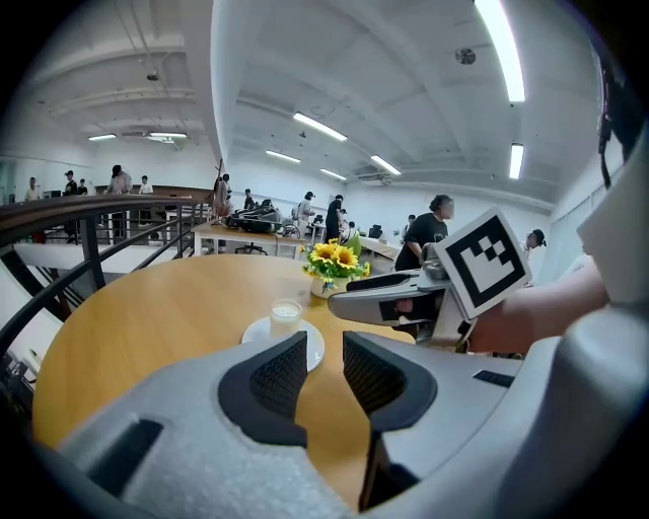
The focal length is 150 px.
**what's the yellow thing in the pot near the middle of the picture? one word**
Flowers

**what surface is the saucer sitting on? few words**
a round wooden table

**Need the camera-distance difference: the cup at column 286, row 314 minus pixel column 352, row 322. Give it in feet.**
-0.5

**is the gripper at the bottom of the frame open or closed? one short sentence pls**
The gripper is open.

